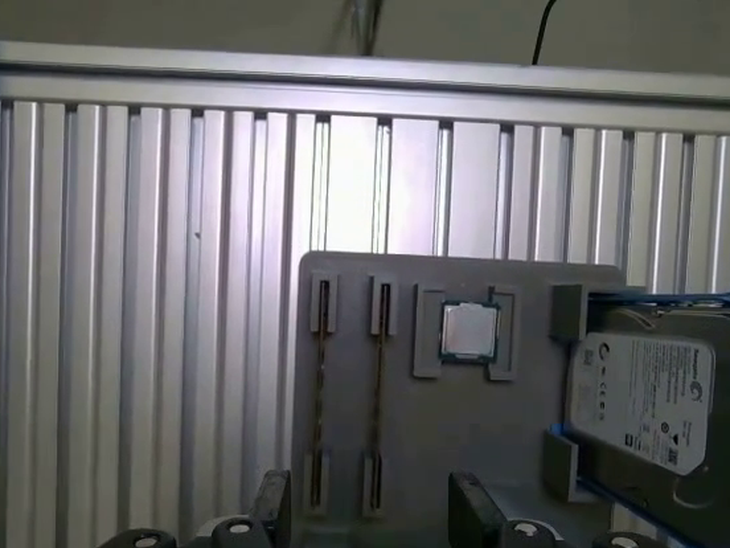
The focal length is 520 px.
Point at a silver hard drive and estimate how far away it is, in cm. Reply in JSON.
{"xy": [649, 396], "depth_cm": 24.7}
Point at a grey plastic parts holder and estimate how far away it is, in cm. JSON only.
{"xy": [466, 436], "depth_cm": 33.0}
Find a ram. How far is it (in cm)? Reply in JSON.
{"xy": [378, 396], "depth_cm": 32.5}
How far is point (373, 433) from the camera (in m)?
0.33
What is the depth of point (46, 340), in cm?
32.8
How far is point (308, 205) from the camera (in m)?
0.33
